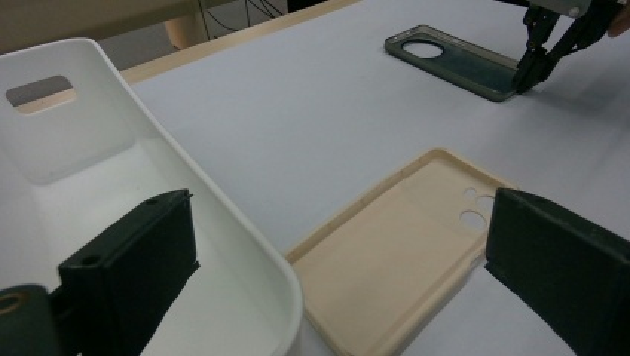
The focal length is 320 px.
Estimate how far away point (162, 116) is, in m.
0.331
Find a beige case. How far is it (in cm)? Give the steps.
Location: (384, 263)
Endpoints: (364, 196), (447, 299)
Size in the image = √((447 - 364)² + (299 - 196)²) = 132 px
Real size ≈ 8.7 cm
Distance = focal length · real size / size in the image = 320 · 8.7 / 132 = 21.1 cm
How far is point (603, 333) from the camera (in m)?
0.062
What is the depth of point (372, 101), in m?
0.338
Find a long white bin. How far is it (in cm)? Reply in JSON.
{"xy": [92, 157], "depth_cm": 28.4}
